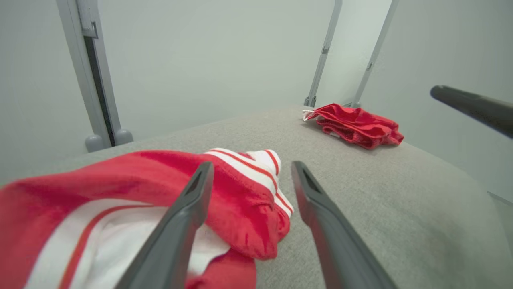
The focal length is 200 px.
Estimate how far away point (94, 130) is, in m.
0.51
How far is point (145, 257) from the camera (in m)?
0.06
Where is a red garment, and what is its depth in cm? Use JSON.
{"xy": [366, 129], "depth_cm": 34.4}
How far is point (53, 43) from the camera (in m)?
0.38
